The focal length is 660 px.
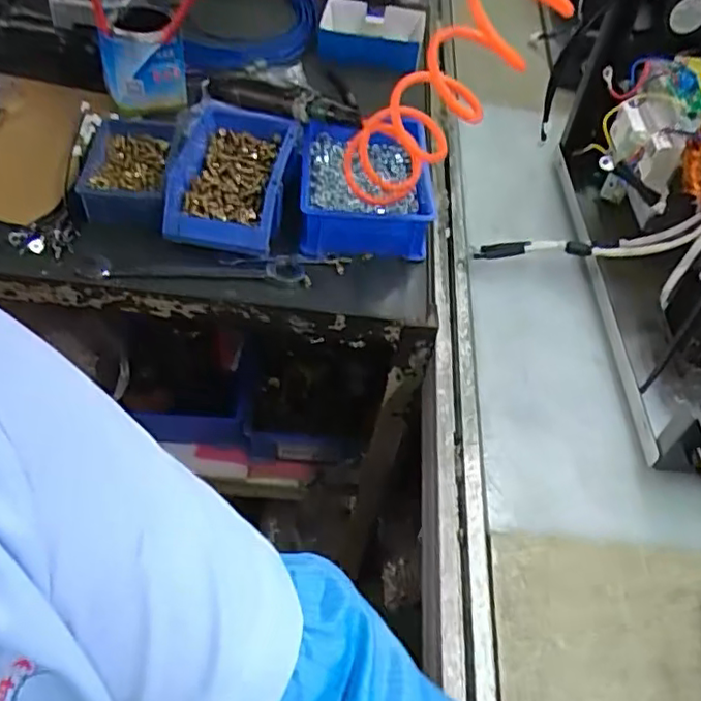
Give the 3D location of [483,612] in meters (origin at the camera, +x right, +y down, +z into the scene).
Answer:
(0.105, 0.207, 0.519)

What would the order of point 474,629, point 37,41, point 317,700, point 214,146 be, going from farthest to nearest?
point 37,41 > point 214,146 > point 474,629 > point 317,700

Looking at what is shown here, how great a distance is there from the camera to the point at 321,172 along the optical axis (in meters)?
0.797

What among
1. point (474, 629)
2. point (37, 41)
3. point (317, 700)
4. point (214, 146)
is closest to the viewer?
point (317, 700)

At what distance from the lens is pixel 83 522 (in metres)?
0.214

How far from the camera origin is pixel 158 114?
84.5 centimetres

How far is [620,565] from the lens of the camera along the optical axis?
0.545 m

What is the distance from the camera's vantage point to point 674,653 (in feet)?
1.661

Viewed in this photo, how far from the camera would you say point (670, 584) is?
53.7 centimetres

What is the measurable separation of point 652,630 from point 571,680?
0.084 meters

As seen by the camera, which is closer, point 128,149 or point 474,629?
point 474,629

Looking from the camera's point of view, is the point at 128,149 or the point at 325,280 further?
the point at 128,149

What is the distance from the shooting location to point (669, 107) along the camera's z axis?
0.689 metres

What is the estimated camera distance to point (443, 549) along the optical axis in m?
0.551

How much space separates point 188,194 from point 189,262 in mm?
78

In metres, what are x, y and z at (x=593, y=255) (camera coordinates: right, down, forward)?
(0.270, -0.105, 0.728)

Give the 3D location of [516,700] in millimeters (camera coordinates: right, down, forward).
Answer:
(120, 254, 476)

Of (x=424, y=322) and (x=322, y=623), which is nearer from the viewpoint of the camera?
(x=322, y=623)

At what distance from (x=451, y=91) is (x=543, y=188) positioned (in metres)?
0.295

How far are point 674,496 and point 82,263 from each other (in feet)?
2.081

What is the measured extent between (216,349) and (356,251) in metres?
0.386

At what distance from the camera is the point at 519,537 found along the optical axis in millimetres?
557

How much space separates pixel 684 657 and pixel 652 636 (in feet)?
0.085
